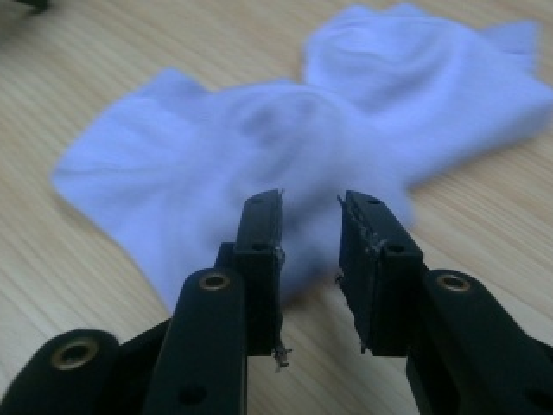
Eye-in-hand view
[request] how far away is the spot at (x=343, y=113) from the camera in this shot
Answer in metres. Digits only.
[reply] 0.130
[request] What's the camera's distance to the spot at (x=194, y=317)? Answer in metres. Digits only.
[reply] 0.061
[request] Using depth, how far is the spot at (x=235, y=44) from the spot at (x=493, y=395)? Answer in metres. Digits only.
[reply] 0.177
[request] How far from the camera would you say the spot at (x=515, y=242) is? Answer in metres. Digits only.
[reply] 0.138
